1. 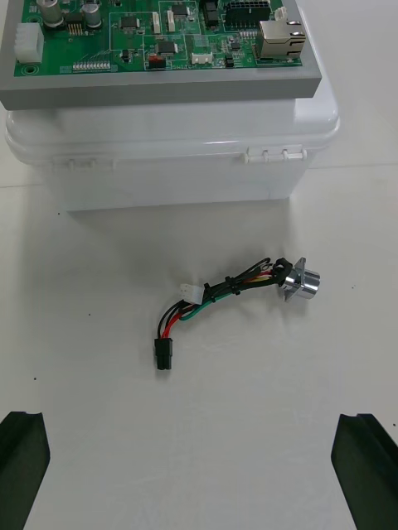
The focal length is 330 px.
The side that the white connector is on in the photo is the left.
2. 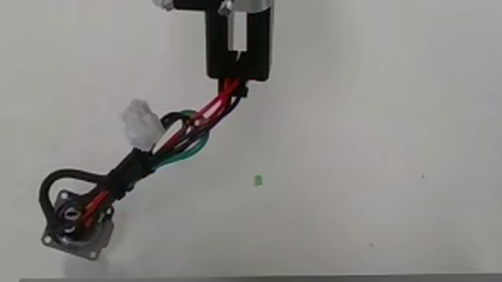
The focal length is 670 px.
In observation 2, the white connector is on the left.
